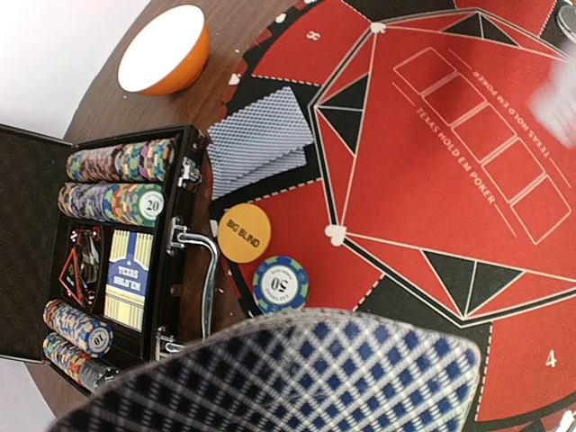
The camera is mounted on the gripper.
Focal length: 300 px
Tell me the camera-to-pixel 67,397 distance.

Roughly 0.297 m.

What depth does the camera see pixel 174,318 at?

Roughly 0.247 m.

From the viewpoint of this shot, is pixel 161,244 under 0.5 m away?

Yep.

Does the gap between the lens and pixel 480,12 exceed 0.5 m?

Nope.

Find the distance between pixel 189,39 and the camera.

Roughly 0.244 m.

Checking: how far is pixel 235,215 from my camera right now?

Roughly 0.246 m.

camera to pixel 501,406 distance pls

Roughly 0.159 m.

